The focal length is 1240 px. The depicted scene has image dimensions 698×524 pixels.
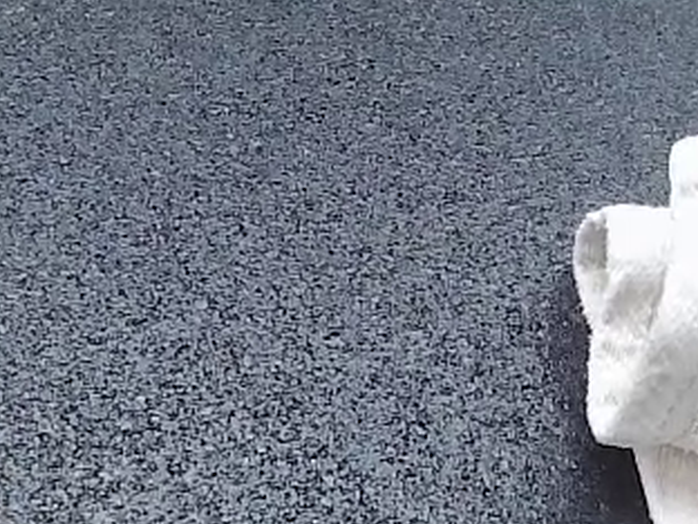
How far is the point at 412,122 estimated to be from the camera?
13.38 inches

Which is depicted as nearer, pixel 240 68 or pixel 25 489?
pixel 25 489

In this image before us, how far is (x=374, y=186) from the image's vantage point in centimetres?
32.3

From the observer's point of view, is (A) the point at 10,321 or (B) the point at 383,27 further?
(B) the point at 383,27

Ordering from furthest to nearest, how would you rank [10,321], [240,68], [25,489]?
1. [240,68]
2. [10,321]
3. [25,489]

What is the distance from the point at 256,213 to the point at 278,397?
0.055m

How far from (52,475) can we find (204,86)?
5.01 inches

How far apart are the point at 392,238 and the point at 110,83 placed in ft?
0.303

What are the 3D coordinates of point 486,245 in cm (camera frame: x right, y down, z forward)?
(3.5, -0.4, 31.4)

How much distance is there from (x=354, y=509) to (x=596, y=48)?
176 millimetres

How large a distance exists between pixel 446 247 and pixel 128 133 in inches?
3.55

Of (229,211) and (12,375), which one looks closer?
(12,375)

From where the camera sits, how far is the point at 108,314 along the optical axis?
289 millimetres

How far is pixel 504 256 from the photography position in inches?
12.31

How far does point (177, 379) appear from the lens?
27.9cm

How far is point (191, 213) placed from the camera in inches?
12.22

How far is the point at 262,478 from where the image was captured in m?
0.266

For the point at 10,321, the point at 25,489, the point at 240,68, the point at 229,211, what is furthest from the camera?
the point at 240,68

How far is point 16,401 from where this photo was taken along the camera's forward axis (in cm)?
27.0

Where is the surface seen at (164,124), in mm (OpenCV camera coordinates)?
(-50, -37, 329)

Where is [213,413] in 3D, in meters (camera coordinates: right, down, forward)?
(-0.030, 0.034, 0.275)

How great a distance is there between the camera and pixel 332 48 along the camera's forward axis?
356mm

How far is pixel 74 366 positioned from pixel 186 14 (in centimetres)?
12.7
